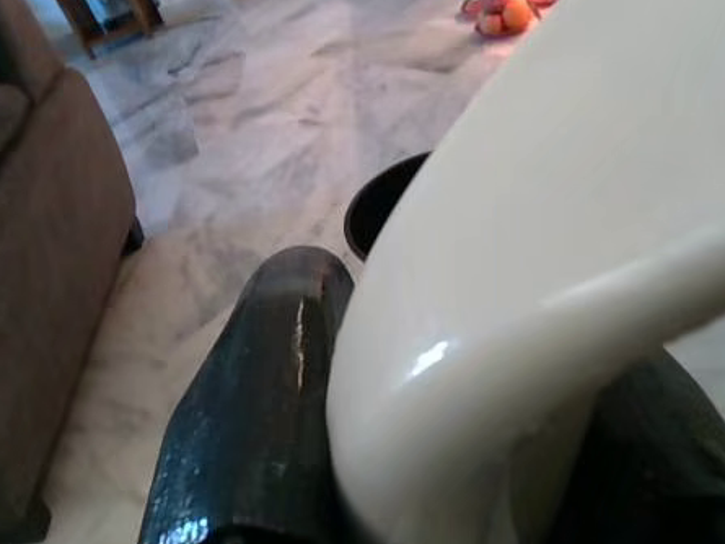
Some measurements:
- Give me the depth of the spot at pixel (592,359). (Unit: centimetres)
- 6.4 cm
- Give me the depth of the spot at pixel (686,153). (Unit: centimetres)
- 6.0 cm
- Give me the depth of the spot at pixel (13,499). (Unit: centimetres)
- 95.2 cm
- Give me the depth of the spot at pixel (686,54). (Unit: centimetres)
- 6.3 cm
